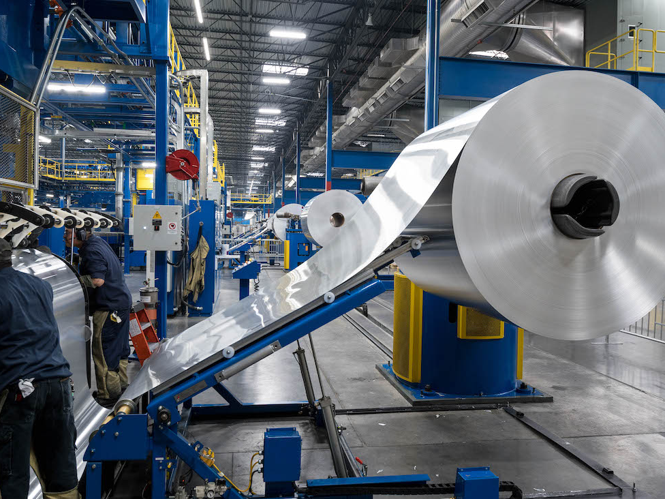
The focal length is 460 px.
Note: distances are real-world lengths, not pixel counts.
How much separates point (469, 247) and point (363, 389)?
3873 mm

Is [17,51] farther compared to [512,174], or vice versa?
[17,51]

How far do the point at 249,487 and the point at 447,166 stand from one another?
7.67ft

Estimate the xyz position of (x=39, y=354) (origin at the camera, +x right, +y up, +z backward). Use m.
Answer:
(-1.72, -0.62, -2.63)

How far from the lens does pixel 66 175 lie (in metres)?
23.3

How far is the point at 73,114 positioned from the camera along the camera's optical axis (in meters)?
9.92

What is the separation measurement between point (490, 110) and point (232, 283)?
47.9 ft

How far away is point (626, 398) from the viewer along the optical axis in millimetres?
5286

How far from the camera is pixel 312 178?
21012 millimetres

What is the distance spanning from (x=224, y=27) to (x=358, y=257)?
14.8 metres

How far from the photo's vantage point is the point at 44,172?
58.3 feet

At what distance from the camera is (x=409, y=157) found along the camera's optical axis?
2818 millimetres

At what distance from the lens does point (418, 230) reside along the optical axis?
2299mm

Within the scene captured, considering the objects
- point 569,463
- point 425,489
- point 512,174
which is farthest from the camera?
point 569,463

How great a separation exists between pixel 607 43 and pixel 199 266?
954 centimetres

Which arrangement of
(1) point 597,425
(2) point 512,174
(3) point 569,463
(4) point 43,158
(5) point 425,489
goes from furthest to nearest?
(4) point 43,158 → (1) point 597,425 → (3) point 569,463 → (5) point 425,489 → (2) point 512,174

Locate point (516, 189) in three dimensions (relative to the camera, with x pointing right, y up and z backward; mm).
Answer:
(789, 256, -1987)

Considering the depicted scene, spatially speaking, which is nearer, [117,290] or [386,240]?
[386,240]

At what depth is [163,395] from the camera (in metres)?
2.25

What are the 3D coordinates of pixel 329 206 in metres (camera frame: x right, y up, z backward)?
(-0.06, 0.73, -7.85)

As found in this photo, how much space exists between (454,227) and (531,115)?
60 cm

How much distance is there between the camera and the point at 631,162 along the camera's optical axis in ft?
6.83

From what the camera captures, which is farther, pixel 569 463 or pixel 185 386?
pixel 569 463
